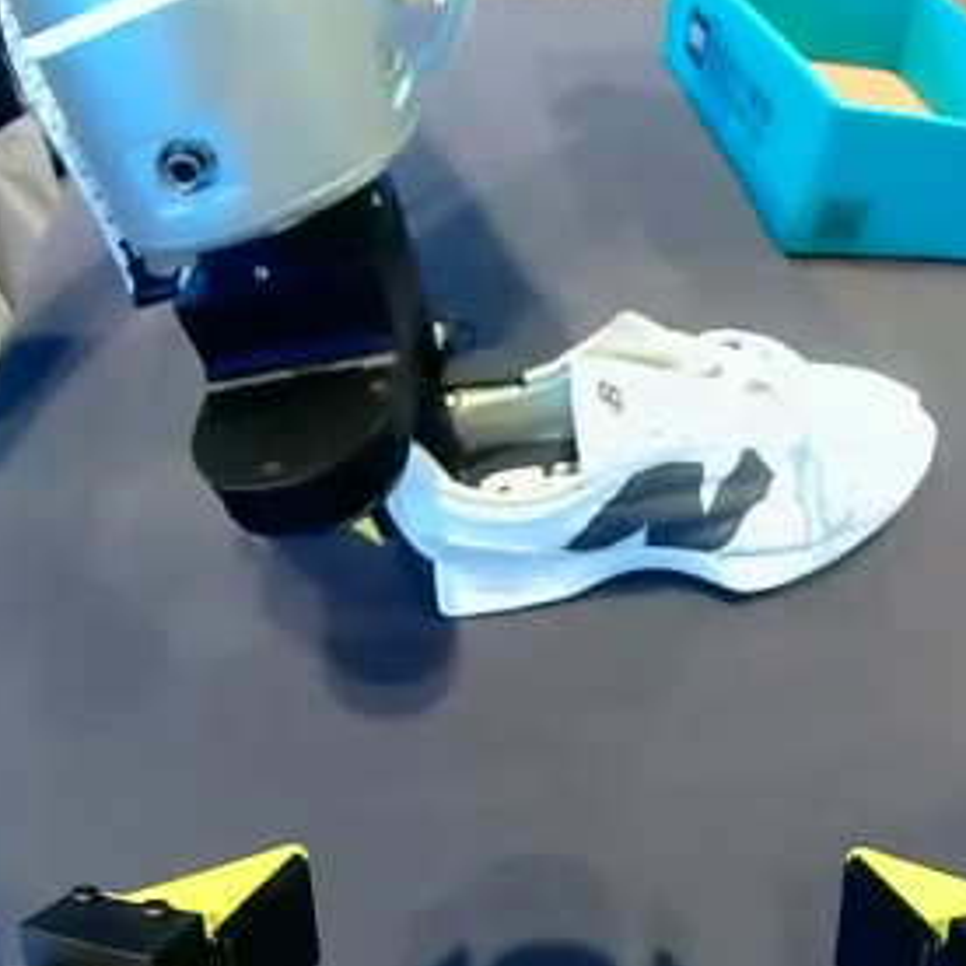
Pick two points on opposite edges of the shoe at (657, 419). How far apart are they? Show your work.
Physical size ≈ 12.3 cm
Edges: (649, 321), (670, 576)
Size in pixels = √((670 - 649)² + (576 - 321)²) = 256 px
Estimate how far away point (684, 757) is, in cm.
35.3
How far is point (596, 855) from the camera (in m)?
0.332
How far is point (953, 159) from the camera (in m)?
0.417
